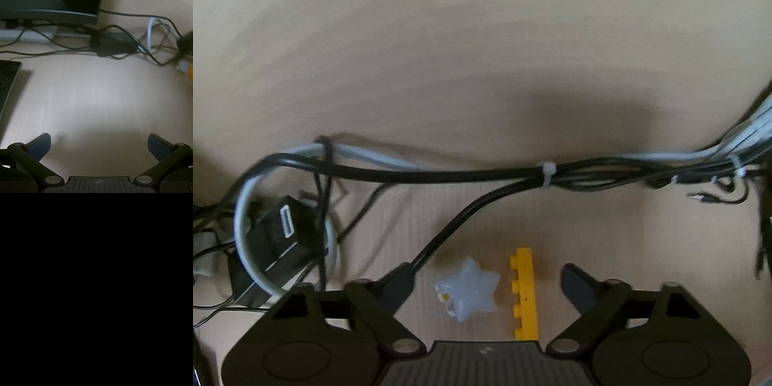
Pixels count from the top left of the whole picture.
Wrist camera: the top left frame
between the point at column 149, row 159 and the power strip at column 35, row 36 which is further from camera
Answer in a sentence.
Out of the point at column 149, row 159 and the power strip at column 35, row 36, the one further from the camera is the power strip at column 35, row 36.

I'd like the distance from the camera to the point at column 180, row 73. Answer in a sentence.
The point at column 180, row 73 appears at a camera distance of 34.7 cm.

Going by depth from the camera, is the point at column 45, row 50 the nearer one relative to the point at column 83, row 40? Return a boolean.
True

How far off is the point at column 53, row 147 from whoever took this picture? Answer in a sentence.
The depth at the point at column 53, row 147 is 17.3 cm.

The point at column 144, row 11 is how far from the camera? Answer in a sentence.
Along the camera's viewing axis, the point at column 144, row 11 is 32.6 cm out.

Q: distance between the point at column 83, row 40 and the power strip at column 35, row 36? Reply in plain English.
Straight-line distance, the point at column 83, row 40 to the power strip at column 35, row 36: 11.2 cm.

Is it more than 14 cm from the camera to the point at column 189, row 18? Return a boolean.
True

